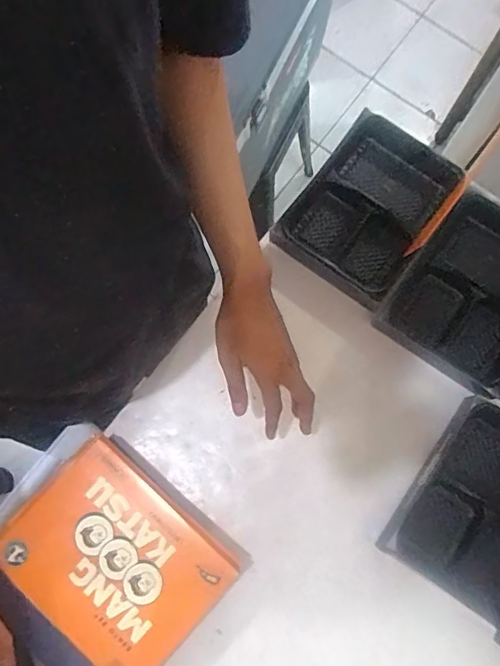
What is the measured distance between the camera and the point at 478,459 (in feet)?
2.018

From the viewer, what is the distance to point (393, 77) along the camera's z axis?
1784mm

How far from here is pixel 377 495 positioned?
0.620 m

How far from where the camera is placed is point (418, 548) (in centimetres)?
60.1

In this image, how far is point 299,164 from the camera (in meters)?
1.584

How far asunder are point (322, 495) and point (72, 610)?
310 mm

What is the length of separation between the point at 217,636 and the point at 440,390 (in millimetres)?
405

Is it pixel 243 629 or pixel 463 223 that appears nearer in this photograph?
pixel 243 629

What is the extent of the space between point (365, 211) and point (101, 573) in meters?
0.551

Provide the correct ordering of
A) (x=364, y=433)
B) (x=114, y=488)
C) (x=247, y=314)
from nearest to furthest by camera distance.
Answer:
(x=247, y=314), (x=114, y=488), (x=364, y=433)

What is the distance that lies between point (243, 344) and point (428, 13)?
1.798m

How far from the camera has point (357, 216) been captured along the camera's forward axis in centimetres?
70.0

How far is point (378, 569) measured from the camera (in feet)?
1.941

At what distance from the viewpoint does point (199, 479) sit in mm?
644

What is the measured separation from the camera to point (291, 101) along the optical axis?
1099mm

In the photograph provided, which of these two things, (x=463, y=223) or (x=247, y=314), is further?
(x=463, y=223)

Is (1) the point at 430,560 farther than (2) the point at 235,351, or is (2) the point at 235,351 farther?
(1) the point at 430,560

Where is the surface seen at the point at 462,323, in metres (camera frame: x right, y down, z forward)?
(0.283, -0.012, 0.679)

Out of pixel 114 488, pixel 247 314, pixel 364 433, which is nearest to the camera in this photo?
pixel 247 314

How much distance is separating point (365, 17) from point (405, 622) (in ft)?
6.248

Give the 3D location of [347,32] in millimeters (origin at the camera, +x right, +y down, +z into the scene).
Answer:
(332, -1015, 1799)

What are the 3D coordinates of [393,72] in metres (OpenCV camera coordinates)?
(0.487, -0.877, 1.786)

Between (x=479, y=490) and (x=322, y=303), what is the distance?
302mm
